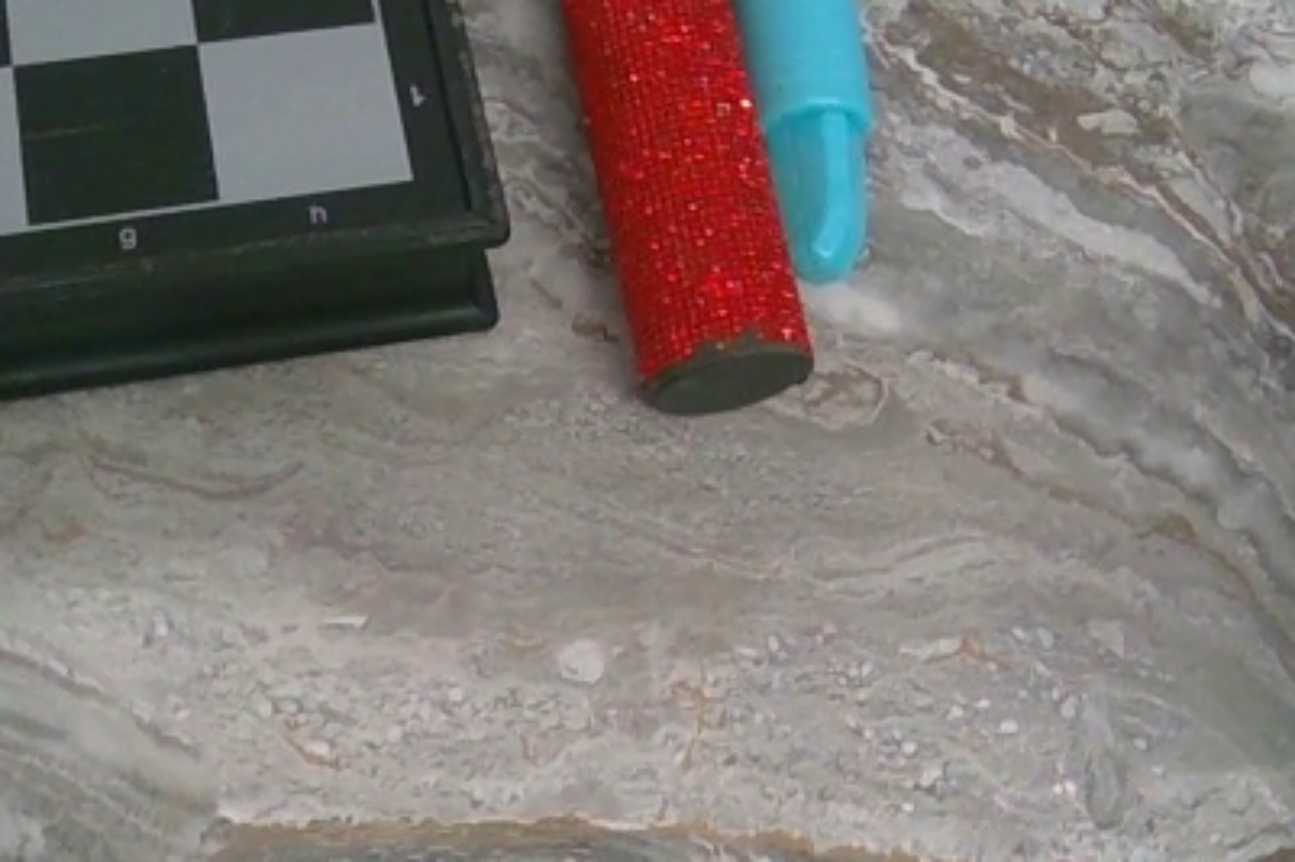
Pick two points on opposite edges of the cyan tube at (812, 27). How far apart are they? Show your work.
Physical span ≈ 2.9 cm
Edges: (745, 36), (860, 21)
Span in pixels = √((860 − 745)² + (36 − 21)²) = 116 px
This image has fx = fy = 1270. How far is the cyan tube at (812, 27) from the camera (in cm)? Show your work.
Depth = focal length × physical span ÷ span in pixels = 1270 × 2.9 ÷ 116 = 31.8 cm
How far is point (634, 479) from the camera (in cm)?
30.2
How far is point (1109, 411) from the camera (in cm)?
31.6
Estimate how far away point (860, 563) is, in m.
0.300
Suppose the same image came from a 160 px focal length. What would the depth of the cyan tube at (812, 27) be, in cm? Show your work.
Depth = focal length × physical span ÷ span in pixels = 160 × 2.9 ÷ 116 = 4.0 cm
